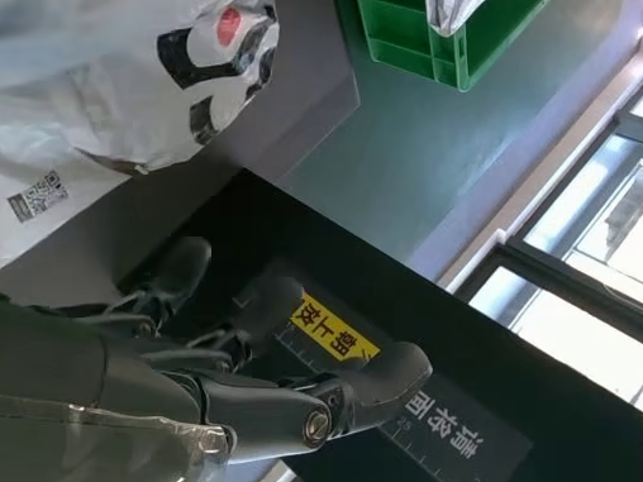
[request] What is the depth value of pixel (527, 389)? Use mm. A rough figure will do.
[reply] roughly 321 millimeters
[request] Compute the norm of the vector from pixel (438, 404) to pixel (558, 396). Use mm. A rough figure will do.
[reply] roughly 65 millimeters
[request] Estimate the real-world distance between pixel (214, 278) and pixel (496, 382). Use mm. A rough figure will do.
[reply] roughly 207 millimeters
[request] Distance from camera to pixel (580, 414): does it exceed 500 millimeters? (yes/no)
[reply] no
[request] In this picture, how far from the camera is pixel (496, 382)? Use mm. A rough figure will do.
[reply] roughly 326 millimeters
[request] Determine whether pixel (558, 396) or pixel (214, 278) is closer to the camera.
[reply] pixel (558, 396)
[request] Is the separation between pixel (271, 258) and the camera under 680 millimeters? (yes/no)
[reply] yes
